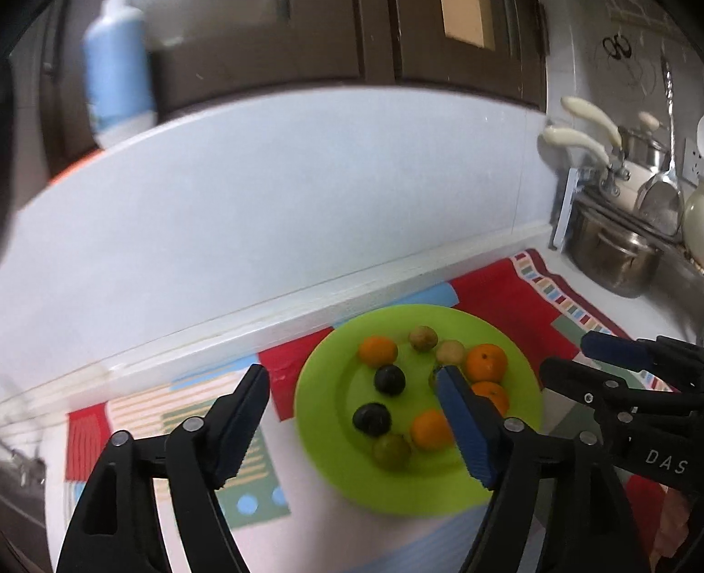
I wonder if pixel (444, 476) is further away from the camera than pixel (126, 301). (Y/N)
N
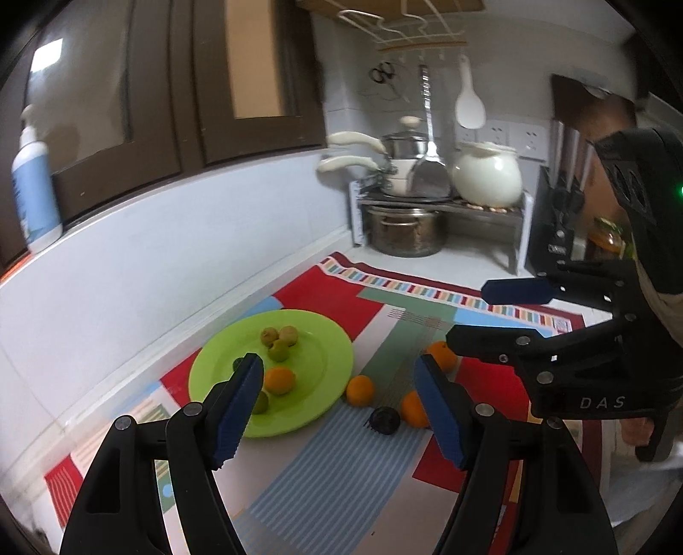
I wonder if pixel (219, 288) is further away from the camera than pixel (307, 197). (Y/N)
N
